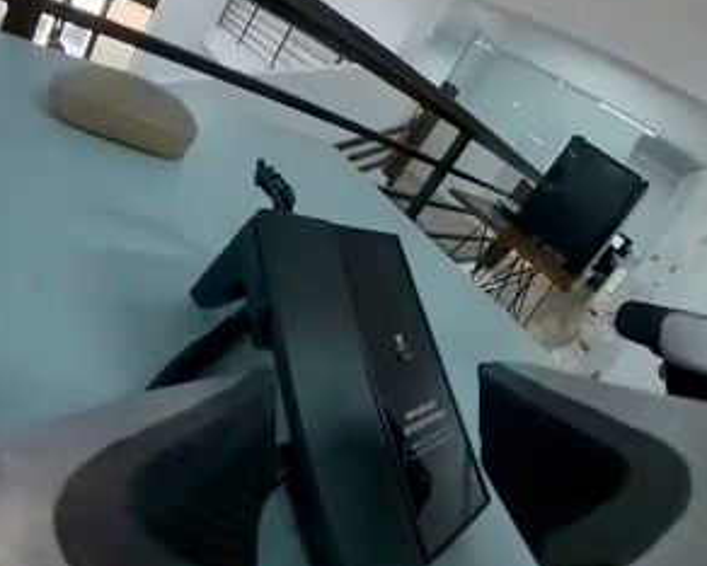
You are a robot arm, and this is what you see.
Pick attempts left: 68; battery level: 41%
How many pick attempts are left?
68 pick attempts
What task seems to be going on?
Probably reaching to grasp a black boxy object
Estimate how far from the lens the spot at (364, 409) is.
approx. 18 cm
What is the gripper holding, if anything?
It doesn't clearly hold anything; its open jaws are on either side of a black boxy object.
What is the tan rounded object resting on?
The tan rounded object is on the pale tabletop.
